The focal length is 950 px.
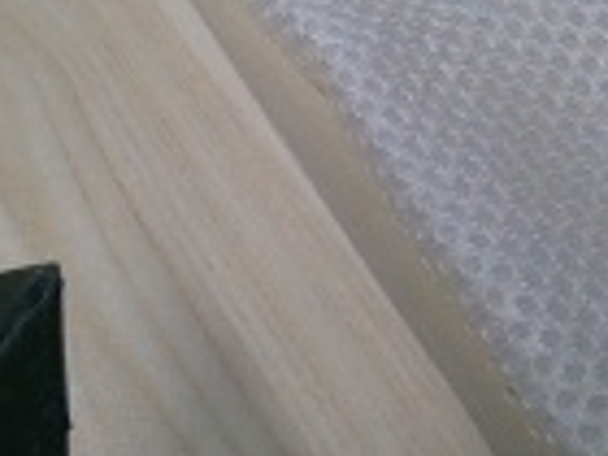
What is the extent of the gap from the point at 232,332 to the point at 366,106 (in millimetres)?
41

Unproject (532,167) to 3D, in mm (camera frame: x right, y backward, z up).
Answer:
(34, -143, 9)

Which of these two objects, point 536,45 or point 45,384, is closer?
point 45,384

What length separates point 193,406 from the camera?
0.439 ft

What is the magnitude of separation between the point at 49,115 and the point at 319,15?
48mm

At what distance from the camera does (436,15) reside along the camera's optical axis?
0.518ft

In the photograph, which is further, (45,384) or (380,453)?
(380,453)

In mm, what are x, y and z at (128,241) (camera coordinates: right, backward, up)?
(-27, -147, -2)

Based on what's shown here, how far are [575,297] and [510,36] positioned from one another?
4.6 cm

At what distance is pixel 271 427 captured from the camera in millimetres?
131

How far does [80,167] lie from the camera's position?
15.4 centimetres

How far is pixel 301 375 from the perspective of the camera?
0.439 ft

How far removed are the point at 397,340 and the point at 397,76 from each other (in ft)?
0.144

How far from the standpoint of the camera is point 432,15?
0.158 meters

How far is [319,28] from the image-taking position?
15.7 cm

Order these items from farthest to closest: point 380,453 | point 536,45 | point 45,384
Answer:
1. point 536,45
2. point 380,453
3. point 45,384

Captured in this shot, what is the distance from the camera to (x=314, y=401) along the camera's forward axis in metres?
0.132

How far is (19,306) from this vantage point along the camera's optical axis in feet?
0.280

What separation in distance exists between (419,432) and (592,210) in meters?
0.042

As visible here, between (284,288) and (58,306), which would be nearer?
(58,306)

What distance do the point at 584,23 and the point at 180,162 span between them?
69 millimetres

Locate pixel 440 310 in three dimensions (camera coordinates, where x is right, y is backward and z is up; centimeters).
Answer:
(2.0, -13.7, -1.2)

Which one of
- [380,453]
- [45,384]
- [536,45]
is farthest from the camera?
[536,45]
